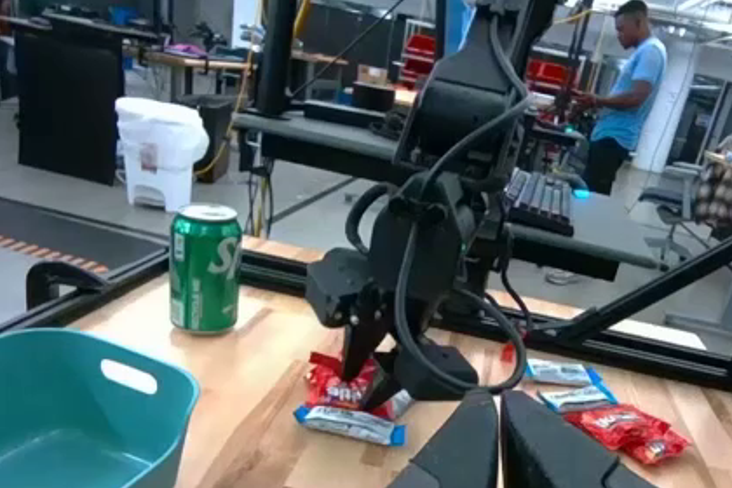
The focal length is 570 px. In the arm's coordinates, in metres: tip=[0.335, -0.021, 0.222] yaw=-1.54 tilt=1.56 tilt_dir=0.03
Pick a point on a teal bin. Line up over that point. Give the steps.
Teal bin: pixel (37, 417)
Where the gripper would land: below the picture
Error right in the picture ≈ -0.256 m
Error up in the picture ≈ 0.240 m
Picture right, in the arm's axes = (cos(yaw), sin(yaw)) = (cos(-1.54), sin(-1.54)) = (0.031, -1.000)
Picture up, in the arm's axes = (-sin(yaw), cos(yaw)) = (1.000, 0.031)
Move = error right × picture right + error up × picture up = -0.256 × (0.031, -1.000) + 0.240 × (1.000, 0.031) = (0.232, 0.263) m
Goal = tip + move = (0.335, -0.021) + (0.232, 0.263) = (0.567, 0.242) m
Length of the move = √(0.232² + 0.263²) = 0.351 m
Lined up to begin with (within 0.02 m)? 0.351 ≥ 0.02, so no
